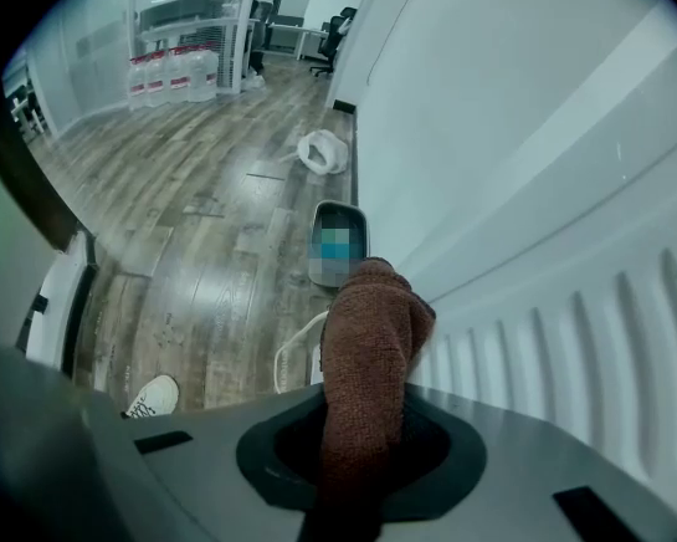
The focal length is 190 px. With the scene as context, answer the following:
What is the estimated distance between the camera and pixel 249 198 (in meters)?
0.798

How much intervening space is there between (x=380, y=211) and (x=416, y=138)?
0.219 m

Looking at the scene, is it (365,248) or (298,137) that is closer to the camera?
(365,248)

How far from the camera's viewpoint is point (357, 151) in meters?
1.050

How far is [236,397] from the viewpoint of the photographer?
0.457 meters

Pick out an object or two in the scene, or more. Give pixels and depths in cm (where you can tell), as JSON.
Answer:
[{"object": "brown cloth", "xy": [372, 323], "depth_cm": 8.2}, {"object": "water dispenser", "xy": [572, 343]}]

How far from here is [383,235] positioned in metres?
0.486

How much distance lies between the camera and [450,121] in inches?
10.19

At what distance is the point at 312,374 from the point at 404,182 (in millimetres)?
576

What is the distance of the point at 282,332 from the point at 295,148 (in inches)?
41.43

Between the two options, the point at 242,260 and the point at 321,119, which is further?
the point at 321,119

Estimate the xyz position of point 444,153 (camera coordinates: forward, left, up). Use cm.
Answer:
(27.3, -17.8, 21.2)

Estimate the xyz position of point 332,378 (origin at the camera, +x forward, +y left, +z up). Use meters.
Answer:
(0.076, 0.004, -0.048)

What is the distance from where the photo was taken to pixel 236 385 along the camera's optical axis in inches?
18.58

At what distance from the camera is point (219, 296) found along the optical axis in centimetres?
58.3

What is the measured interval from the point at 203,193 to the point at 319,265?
0.692m

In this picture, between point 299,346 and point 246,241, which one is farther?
point 246,241

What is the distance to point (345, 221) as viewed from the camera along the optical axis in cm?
66.4
